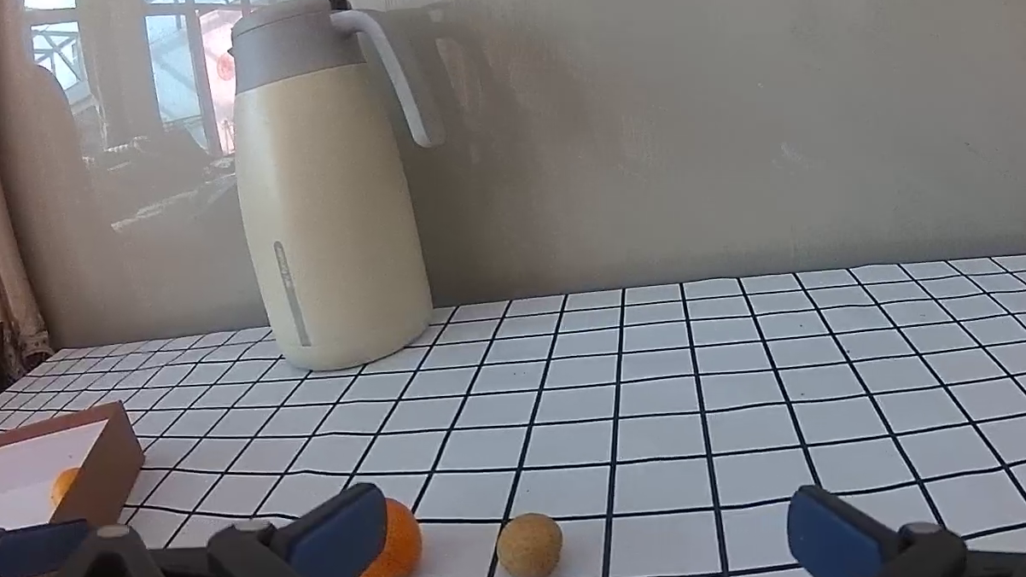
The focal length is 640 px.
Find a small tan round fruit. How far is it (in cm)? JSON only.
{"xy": [532, 540], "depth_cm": 23.3}
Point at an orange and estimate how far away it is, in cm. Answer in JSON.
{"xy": [409, 533], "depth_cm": 24.3}
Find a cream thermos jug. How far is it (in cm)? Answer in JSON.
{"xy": [329, 220], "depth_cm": 40.9}
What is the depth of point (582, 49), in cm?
47.4
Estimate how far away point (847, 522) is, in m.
0.10
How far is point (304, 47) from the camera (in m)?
0.37
